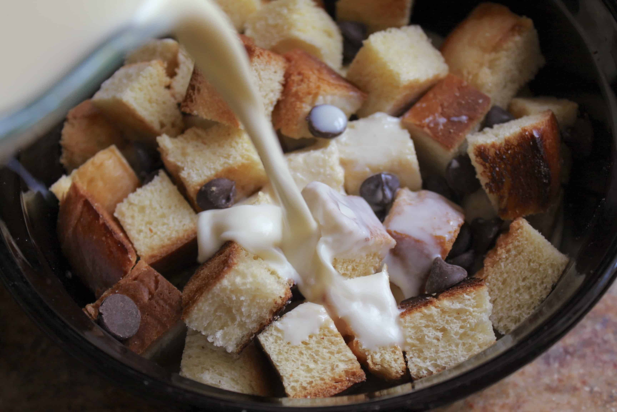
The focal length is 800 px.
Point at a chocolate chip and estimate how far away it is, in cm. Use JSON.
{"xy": [119, 316], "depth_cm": 18.9}
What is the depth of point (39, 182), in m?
0.214
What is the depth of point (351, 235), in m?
0.194
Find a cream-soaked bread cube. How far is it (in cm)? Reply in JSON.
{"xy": [520, 274], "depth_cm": 19.8}
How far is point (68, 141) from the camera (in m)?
0.222
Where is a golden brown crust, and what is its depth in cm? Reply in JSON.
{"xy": [93, 241], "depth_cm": 20.1}
